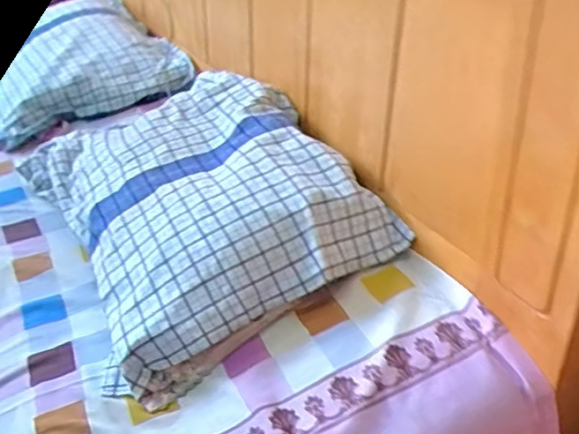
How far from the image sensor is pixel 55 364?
2.313 feet

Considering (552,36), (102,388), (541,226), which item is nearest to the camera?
(552,36)

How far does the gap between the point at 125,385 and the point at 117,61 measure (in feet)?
2.44

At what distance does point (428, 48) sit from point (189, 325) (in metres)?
0.40

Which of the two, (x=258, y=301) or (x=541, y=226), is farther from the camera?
(x=258, y=301)

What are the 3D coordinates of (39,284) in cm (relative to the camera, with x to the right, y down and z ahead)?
(-34.9, 9.4, 83.2)

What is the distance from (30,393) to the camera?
0.67 m

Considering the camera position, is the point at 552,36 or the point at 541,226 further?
the point at 541,226

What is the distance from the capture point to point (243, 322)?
679 mm

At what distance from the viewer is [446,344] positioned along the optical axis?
645 mm

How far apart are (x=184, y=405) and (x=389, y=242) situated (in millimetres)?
319

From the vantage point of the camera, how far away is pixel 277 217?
71.6 centimetres

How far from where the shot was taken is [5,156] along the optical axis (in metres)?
1.06

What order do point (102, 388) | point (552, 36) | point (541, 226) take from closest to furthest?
1. point (552, 36)
2. point (541, 226)
3. point (102, 388)

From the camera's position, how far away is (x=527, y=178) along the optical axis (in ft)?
1.80

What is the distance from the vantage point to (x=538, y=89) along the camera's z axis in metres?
0.50

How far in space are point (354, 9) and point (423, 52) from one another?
0.11 m

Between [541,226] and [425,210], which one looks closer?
[541,226]

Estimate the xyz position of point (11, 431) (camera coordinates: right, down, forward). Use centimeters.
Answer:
(-29.9, 23.0, 63.7)

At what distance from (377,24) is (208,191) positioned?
0.939 ft

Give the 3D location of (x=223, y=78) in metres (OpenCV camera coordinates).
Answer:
(-0.107, -0.222, 0.969)

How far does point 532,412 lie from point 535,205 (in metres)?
0.22

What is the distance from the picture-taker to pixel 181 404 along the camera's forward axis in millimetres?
645
